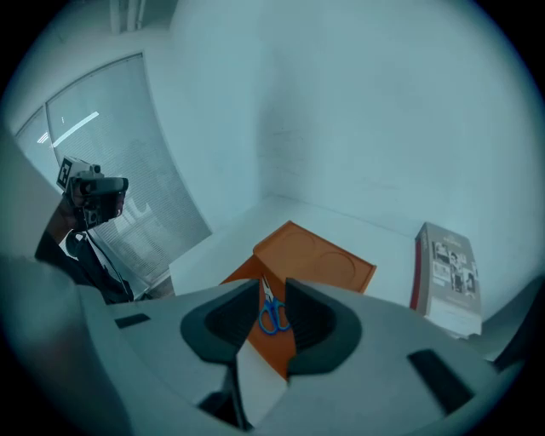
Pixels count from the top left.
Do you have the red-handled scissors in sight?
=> No.
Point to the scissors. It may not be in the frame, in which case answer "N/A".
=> (272, 313)
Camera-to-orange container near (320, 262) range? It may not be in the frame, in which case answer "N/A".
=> About 25.0cm.
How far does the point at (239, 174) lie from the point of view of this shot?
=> About 82.7cm.
